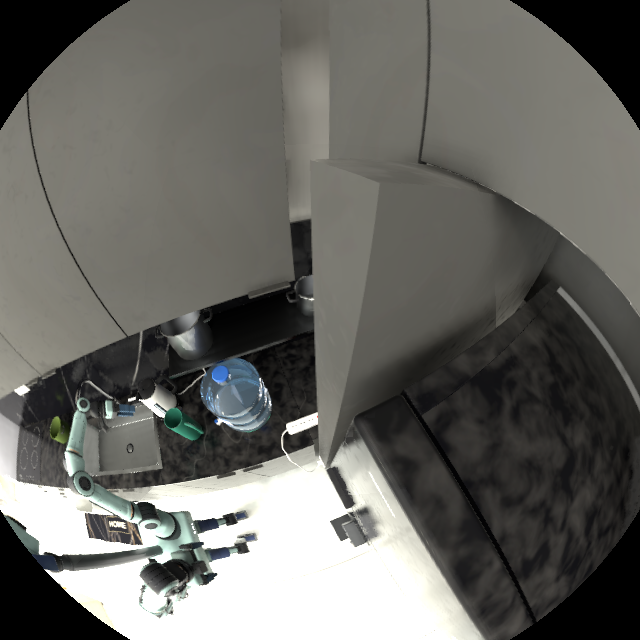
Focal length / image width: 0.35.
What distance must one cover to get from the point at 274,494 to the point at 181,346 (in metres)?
1.39

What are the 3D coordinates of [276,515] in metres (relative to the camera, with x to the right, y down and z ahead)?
(-0.323, 1.450, 1.195)

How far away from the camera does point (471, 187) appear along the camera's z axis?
136mm

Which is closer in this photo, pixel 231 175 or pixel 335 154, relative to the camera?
pixel 231 175

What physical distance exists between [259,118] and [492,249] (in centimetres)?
39.4

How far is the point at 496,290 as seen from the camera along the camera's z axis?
1.007 feet

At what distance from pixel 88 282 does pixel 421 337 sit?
2.049 ft

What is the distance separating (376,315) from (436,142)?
0.20 metres

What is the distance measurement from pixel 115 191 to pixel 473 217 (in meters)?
0.50

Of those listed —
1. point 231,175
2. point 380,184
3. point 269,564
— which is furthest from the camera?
point 269,564

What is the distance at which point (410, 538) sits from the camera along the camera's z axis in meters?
0.13

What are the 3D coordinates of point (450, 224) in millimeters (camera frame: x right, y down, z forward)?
(102, -75, 144)

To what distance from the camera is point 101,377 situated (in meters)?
0.80

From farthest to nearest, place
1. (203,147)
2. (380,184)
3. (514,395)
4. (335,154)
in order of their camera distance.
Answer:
1. (335,154)
2. (203,147)
3. (514,395)
4. (380,184)

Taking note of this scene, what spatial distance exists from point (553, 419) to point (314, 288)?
0.38m

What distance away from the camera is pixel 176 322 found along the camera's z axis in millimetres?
767

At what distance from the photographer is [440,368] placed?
227 millimetres

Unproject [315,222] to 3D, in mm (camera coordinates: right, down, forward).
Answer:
(-4, -93, 200)

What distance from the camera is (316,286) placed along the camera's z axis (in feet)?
0.85

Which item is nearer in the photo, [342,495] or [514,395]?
[514,395]

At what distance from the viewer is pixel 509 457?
14.5cm

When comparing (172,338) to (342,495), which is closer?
(342,495)

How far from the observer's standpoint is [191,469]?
0.77 meters
